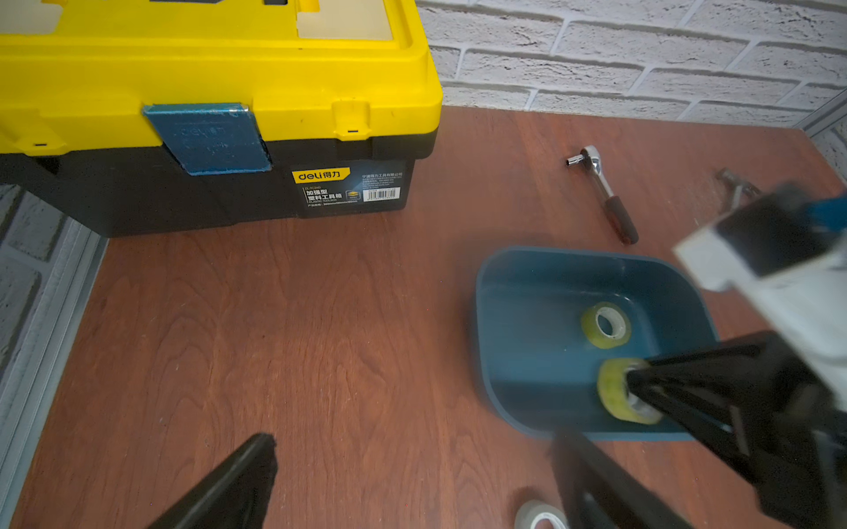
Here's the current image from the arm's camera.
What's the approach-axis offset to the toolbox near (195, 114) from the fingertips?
about 166 millimeters
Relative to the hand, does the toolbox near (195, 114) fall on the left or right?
left
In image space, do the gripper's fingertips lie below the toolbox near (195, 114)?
yes
